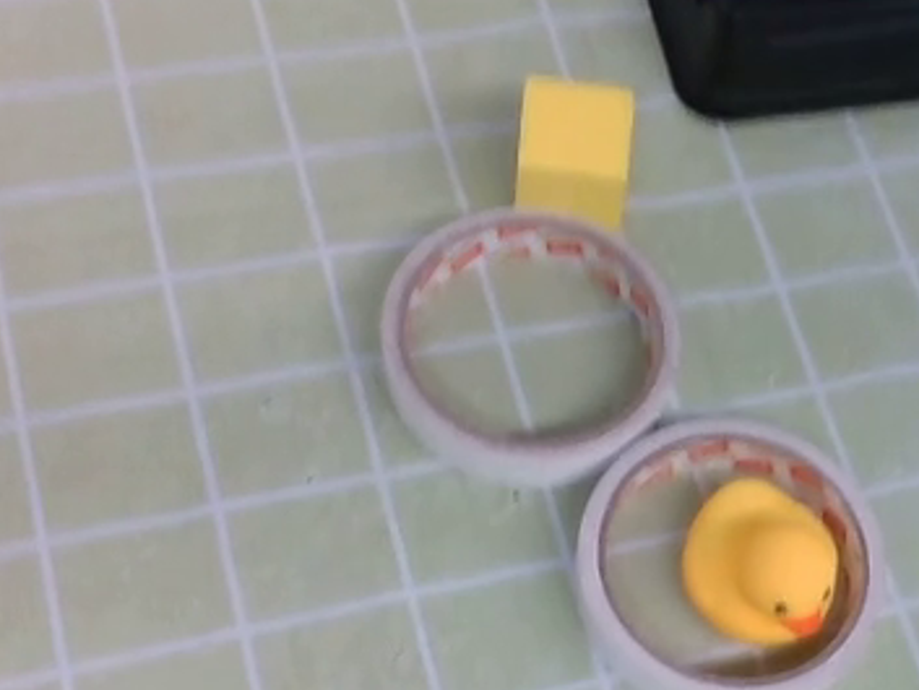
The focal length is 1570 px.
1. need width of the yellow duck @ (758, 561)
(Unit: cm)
4.8
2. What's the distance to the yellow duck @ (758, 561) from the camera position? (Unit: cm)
45.6
